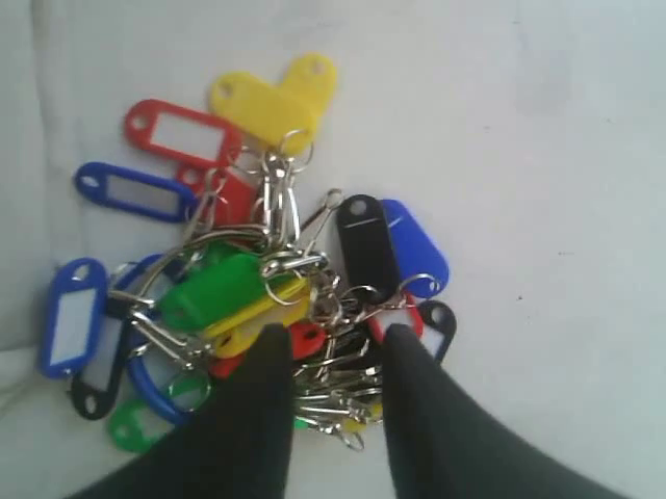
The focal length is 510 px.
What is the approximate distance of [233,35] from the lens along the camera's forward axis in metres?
0.22

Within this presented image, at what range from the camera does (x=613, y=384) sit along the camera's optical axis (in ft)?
0.81

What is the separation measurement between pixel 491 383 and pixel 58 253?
0.19m

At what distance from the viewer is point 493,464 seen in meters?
0.07

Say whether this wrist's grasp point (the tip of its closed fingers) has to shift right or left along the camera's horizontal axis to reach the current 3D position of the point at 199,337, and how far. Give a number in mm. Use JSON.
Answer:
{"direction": "left", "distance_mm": 55}

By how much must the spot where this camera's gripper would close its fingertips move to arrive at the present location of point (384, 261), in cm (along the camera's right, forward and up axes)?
(2.1, 9.4, 2.0)

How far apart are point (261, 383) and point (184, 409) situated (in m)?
0.14

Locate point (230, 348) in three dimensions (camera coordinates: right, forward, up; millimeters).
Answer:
(-40, 204, -48)

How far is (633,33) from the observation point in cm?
23.8

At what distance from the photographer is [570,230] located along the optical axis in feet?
0.79

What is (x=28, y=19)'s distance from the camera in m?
0.20

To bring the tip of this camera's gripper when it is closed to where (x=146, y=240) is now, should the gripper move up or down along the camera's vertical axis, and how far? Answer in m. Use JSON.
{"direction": "up", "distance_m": 0.028}

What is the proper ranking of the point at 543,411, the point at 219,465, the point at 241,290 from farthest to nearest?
the point at 543,411, the point at 241,290, the point at 219,465

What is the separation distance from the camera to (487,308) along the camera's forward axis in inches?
9.32

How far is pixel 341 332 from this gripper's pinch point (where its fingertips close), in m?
0.10

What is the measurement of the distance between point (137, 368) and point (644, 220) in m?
0.23

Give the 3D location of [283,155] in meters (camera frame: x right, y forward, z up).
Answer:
(-0.020, 0.217, 0.031)

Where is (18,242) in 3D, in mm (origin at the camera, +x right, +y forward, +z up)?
(-115, 190, -5)

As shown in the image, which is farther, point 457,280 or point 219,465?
point 457,280

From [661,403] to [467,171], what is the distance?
0.15 metres

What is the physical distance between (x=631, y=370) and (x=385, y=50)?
0.621 ft

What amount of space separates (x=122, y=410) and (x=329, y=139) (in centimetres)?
14.2

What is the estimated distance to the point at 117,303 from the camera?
0.668ft

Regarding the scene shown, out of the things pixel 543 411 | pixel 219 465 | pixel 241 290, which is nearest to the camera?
pixel 219 465

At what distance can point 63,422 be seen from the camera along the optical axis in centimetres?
21.6

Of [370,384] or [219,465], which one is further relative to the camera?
[370,384]

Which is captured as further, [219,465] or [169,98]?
[169,98]
